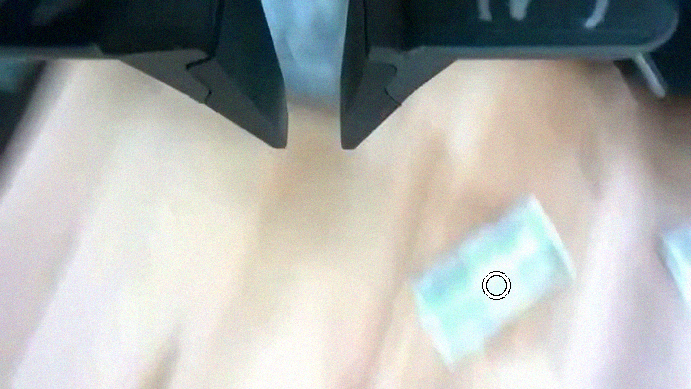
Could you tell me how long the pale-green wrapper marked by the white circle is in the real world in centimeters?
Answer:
9.3
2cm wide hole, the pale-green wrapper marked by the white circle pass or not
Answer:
no
